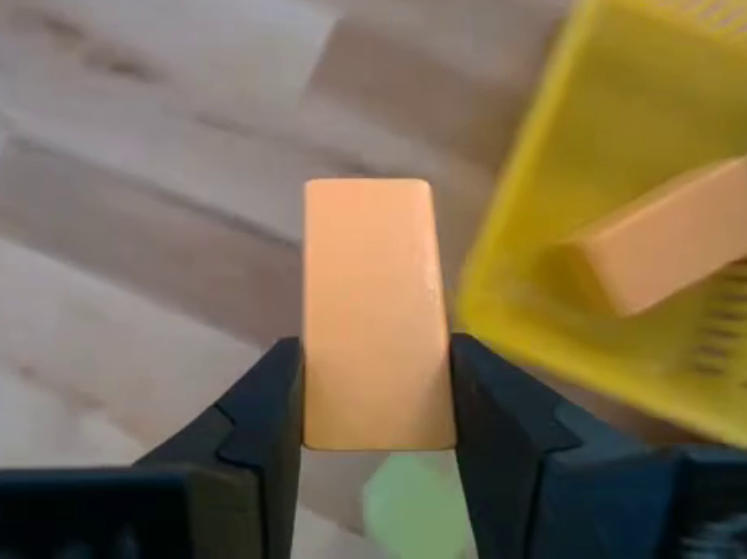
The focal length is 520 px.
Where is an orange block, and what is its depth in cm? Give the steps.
Location: (368, 286)
Edge pixels: (375, 179), (380, 451)
Size in the image = √((380 − 375)² + (451 − 179)²) = 272 px
Physical size ≈ 5.2 cm
Distance from the camera = focal length × physical size ÷ size in the image = 520 × 5.2 ÷ 272 = 9.9 cm
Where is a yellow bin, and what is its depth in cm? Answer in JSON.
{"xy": [633, 93], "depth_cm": 20.2}
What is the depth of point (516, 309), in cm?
20.7
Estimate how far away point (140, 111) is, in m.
0.209
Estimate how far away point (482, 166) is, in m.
0.207
